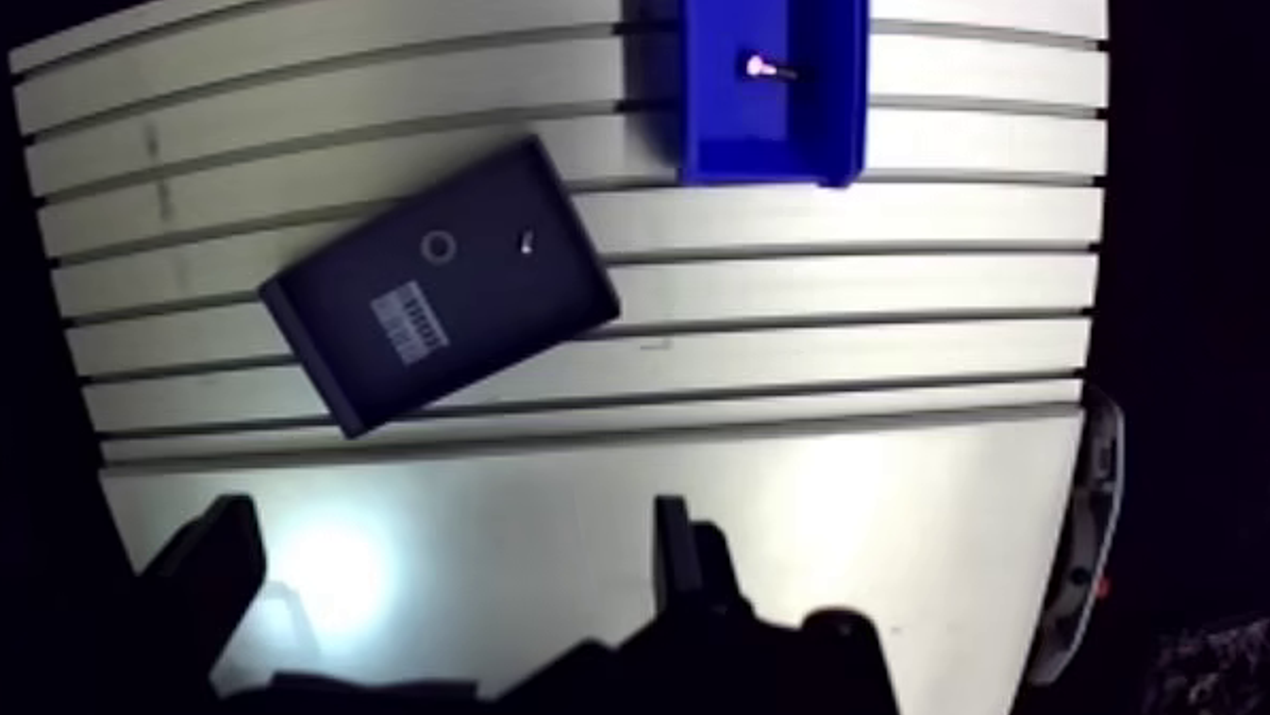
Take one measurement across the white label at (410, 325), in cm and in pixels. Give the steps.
Real span ≈ 5.1 cm
Edges: (391, 290), (427, 355)
Apparent span = sqrt((427 - 391)^2 + (355 - 290)^2) = 74 px
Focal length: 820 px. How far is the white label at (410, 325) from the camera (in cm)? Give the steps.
Distance = focal length * real span / apparent span = 820 * 5.1 / 74 = 56.5 cm
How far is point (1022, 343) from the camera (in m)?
0.543
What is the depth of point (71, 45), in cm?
45.2
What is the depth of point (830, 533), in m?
0.599
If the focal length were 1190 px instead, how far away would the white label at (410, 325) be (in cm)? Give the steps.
Distance = focal length * real span / apparent span = 1190 * 5.1 / 74 = 82.0 cm
